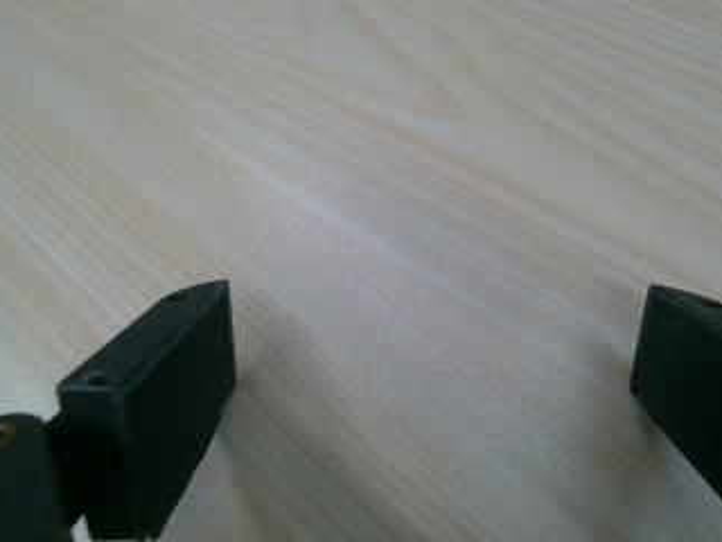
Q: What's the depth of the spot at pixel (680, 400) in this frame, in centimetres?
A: About 7.3 centimetres.
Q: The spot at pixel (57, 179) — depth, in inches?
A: About 5.2 inches.
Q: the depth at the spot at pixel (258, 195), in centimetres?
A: About 12.6 centimetres.
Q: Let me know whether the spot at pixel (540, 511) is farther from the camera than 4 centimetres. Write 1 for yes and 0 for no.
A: 1
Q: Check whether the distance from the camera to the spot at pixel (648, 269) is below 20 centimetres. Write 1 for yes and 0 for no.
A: 1
